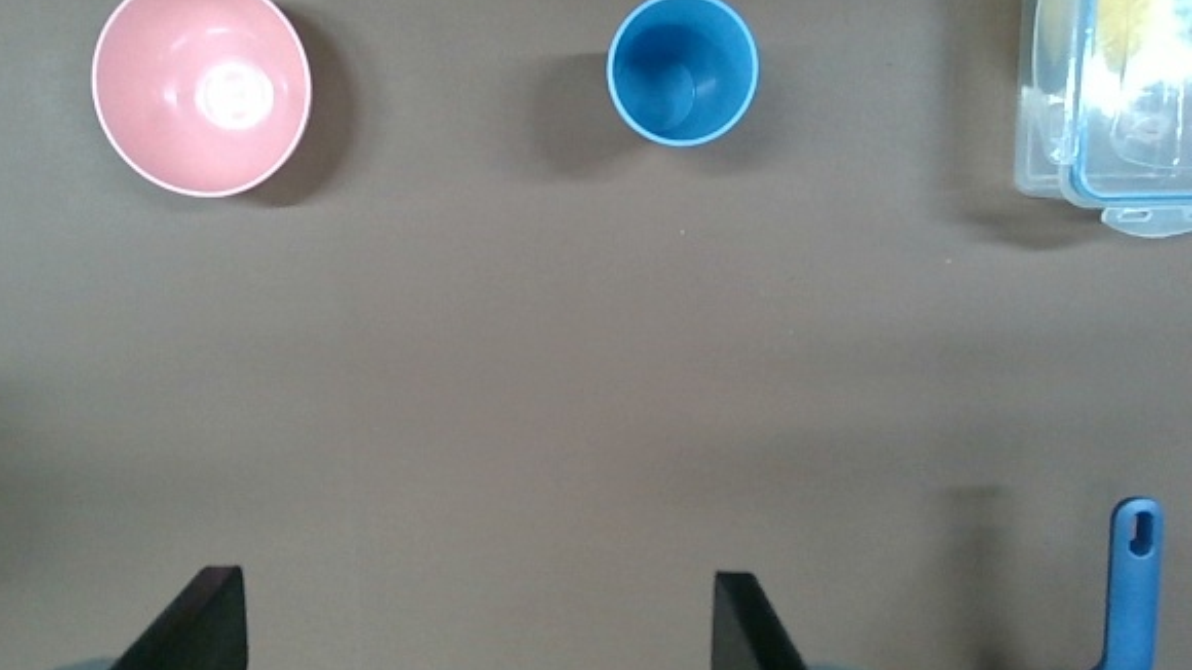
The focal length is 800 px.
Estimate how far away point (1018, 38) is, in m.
0.534
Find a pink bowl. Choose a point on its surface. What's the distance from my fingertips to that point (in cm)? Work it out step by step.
Where the fingertips would meet: at (487, 588), depth ≈ 16.4 cm
Pink bowl: at (198, 68), depth ≈ 52.6 cm
Forward = object depth - fingertip depth = 52.6 - 16.4 = 36.2 cm
Right of the fingertips ≈ -21.6 cm
Down from the fingertips ≈ -21.3 cm
Total distance = √(forward² + right² + down²) = √(36.2² + (-21.6)² + (-21.3)²) = 47.2 cm
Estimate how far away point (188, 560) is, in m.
0.582
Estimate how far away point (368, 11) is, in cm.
53.1
